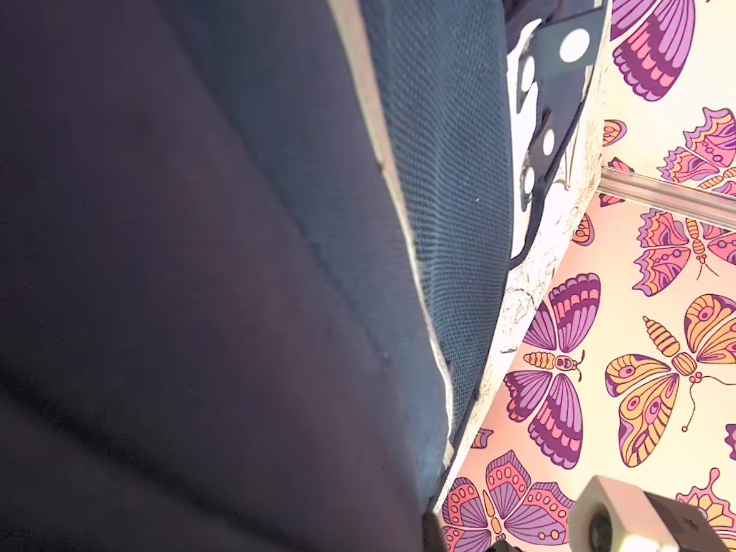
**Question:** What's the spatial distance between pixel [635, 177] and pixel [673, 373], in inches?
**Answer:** ~13.3 inches

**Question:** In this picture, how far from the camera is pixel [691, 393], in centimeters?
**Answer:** ~61.3 centimeters

